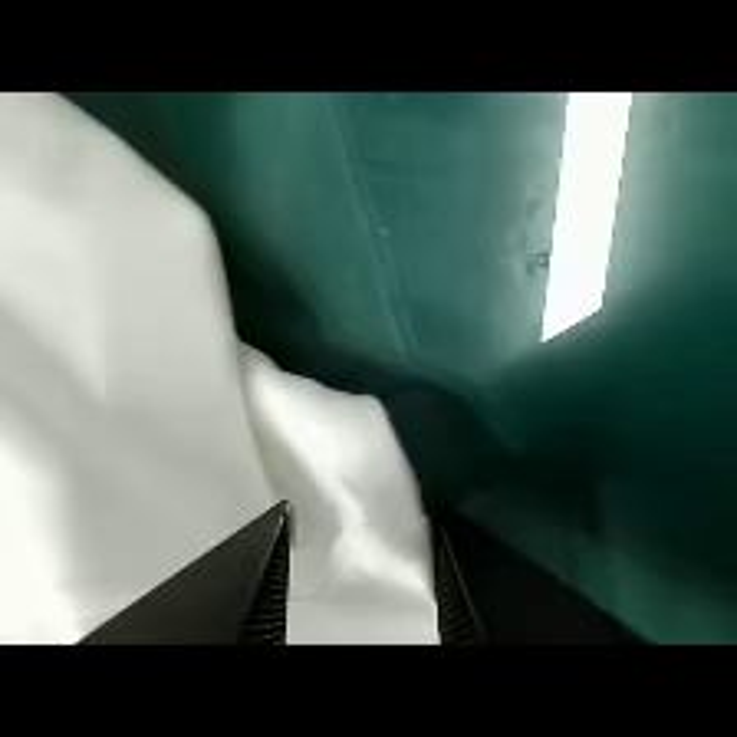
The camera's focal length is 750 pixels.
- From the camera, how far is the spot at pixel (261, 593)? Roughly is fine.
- 13 centimetres
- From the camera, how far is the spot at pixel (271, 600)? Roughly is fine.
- 14 centimetres
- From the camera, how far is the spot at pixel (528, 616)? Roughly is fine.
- 11 centimetres
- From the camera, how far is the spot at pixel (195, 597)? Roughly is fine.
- 12 centimetres
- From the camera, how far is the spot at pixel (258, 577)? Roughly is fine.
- 13 centimetres
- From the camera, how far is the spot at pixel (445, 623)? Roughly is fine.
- 15 centimetres
